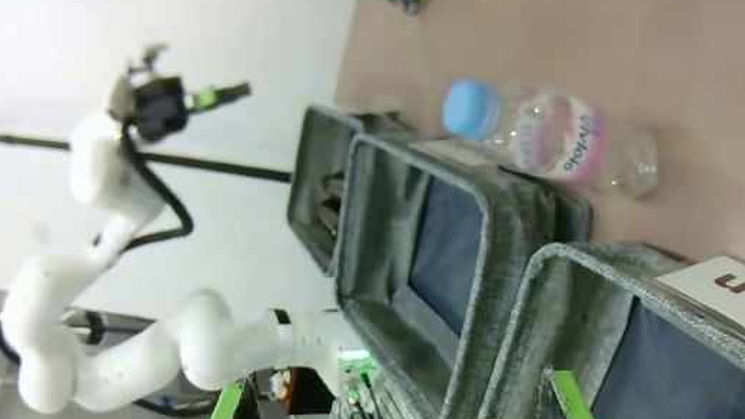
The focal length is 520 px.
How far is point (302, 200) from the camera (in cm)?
95.2
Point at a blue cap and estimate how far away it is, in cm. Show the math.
Position in the image: (474, 102)
Edges: (464, 137), (478, 81)
Size in the image = sqrt((478 - 464)^2 + (137 - 81)^2) = 58 px
Real size ≈ 3.2 cm
Distance = focal length * real size / size in the image = 520 * 3.2 / 58 = 28.7 cm
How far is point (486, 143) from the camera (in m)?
0.292
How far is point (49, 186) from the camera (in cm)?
136.7
